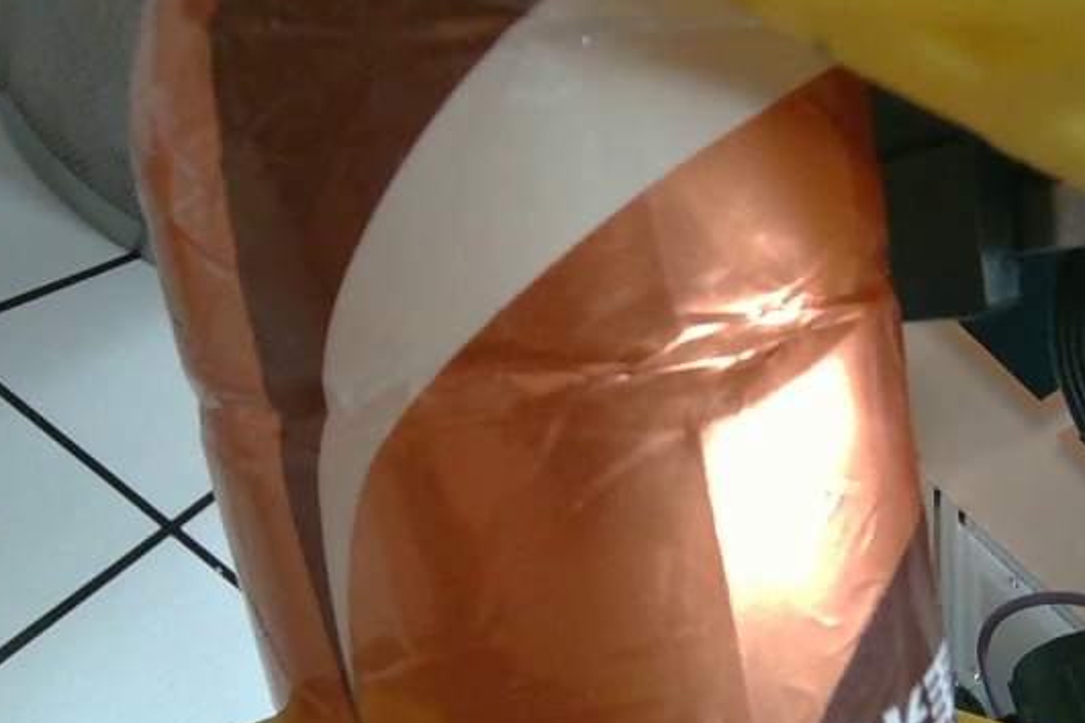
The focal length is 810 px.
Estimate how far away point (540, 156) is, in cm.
4.5
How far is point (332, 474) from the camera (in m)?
0.052
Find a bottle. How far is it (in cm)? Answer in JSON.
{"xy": [520, 227], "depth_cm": 4.6}
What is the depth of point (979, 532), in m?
0.688
